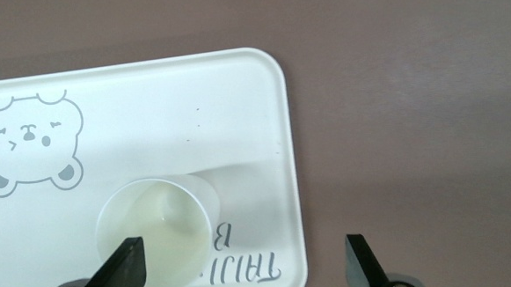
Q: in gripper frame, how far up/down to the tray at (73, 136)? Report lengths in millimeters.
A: It's 27 millimetres up in the gripper's frame.
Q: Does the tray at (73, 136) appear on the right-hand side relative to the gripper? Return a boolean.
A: false
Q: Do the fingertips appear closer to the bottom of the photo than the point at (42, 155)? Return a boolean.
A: True.
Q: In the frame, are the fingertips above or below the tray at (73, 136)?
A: In the frame, the fingertips are below the tray at (73, 136).
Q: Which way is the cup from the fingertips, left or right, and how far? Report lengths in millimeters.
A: About 74 millimetres left, I think.
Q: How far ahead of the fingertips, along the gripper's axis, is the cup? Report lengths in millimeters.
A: Roughly 131 millimetres.
